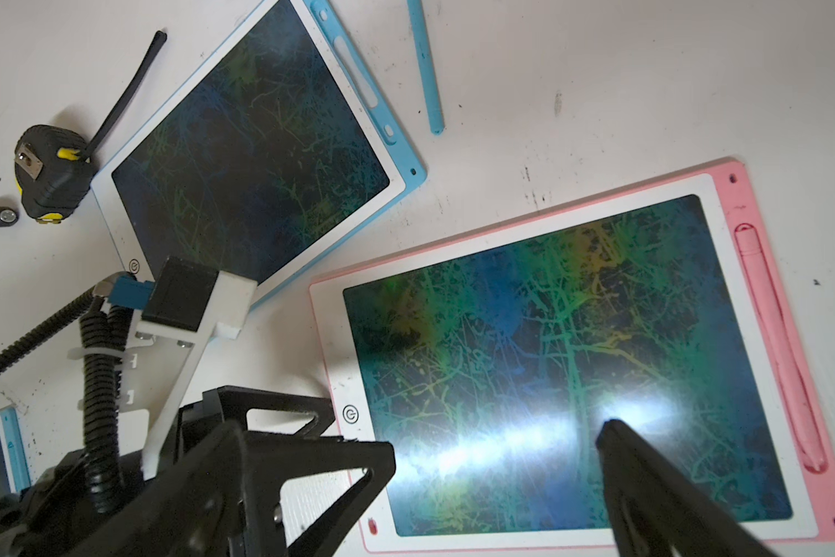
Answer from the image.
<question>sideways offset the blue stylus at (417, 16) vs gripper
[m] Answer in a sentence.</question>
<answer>The sideways correction needed to align the end effector with the blue stylus at (417, 16) is 0.002 m to the right.</answer>
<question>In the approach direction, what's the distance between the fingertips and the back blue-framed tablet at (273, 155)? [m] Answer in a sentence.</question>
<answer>Moving straight along its axis, the tool tip reaches the level of the back blue-framed tablet at (273, 155) after 0.222 m.</answer>
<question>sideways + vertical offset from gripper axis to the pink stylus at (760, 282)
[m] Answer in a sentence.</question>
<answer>To center the pink stylus at (760, 282) on the tool axis, the gripper moves 0.184 m to the right and 0.021 m down.</answer>
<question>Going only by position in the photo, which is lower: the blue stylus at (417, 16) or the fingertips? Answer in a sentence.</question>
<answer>In the photo, the fingertips appear lower than the blue stylus at (417, 16).</answer>
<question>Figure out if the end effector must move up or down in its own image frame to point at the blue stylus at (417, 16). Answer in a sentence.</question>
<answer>The gripper, to aim squarely at the blue stylus at (417, 16), must move in the image up.</answer>
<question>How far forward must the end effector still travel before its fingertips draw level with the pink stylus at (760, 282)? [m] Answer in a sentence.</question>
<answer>The approach-axis offset between the TCP and the pink stylus at (760, 282) is 0.105 m.</answer>
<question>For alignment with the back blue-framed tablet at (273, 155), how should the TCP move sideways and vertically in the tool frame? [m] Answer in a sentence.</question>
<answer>Along its own axes, the gripper should go toward the back blue-framed tablet at (273, 155) by 0.109 m to the left and 0.011 m up.</answer>
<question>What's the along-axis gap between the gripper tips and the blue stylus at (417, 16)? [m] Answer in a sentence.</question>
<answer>Only counting the approach direction, the blue stylus at (417, 16) is forward of the fingertip plane by 0.226 m.</answer>
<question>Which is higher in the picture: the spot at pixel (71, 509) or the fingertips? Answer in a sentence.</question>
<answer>In the picture, the fingertips appear higher than the spot at pixel (71, 509).</answer>
